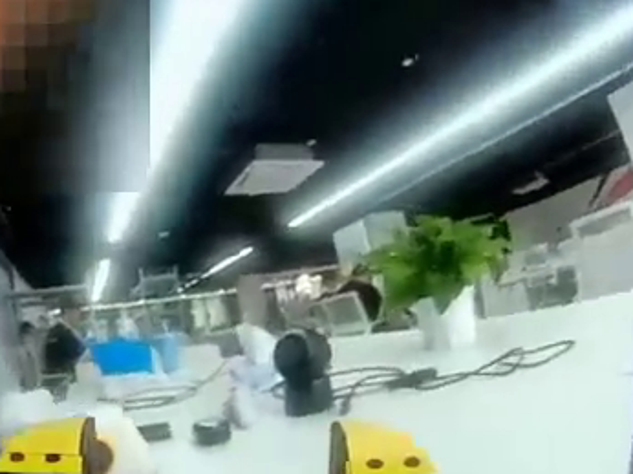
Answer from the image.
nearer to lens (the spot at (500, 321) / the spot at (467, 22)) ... the spot at (500, 321)
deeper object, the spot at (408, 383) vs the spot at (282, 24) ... the spot at (282, 24)
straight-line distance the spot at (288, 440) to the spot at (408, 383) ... 248 millimeters
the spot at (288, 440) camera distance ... 457 millimeters
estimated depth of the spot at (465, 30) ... 2631 millimeters
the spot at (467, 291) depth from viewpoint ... 902 millimeters
